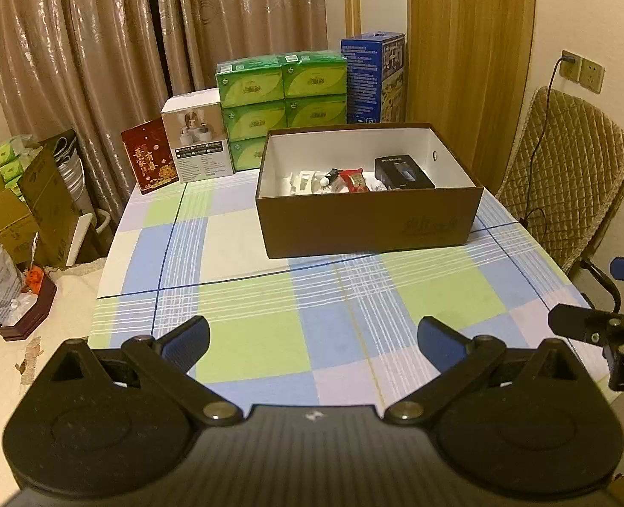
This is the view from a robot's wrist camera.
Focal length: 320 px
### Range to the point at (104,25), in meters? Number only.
0.979

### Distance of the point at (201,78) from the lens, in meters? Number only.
1.272

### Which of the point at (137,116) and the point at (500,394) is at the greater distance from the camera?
point at (137,116)

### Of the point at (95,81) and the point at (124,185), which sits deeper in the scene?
point at (124,185)

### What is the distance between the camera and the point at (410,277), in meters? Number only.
0.482

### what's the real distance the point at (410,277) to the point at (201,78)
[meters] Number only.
1.345

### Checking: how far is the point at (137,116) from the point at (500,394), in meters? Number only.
1.773

